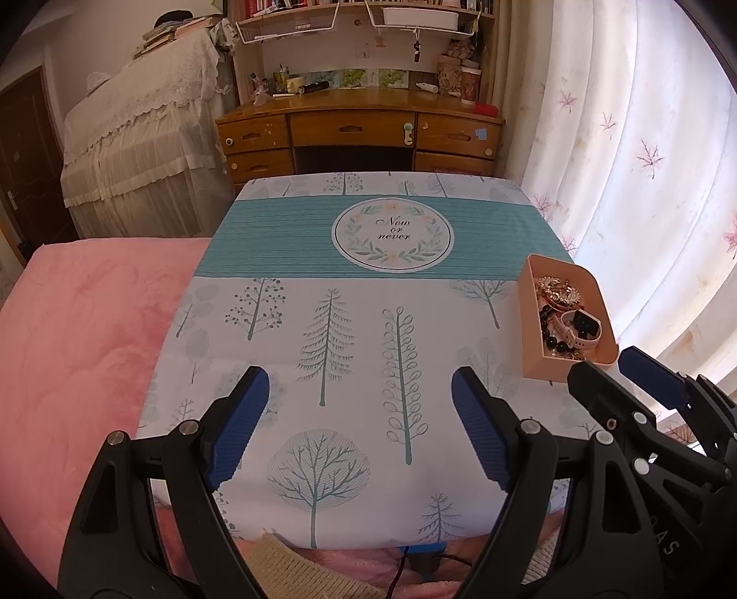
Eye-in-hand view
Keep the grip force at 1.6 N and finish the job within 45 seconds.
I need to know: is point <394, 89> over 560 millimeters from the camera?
Yes
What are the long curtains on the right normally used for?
They are used to cover a window and block light or give privacy.
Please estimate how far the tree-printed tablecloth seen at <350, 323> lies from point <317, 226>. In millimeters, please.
214 millimeters
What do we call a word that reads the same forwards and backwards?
It is called a palindrome.
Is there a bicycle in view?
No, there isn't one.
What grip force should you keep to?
1.6 N
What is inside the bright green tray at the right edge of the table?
The tray is peach, not green; it holds jewellery and a watch.
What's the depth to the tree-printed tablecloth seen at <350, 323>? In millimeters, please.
347 millimeters
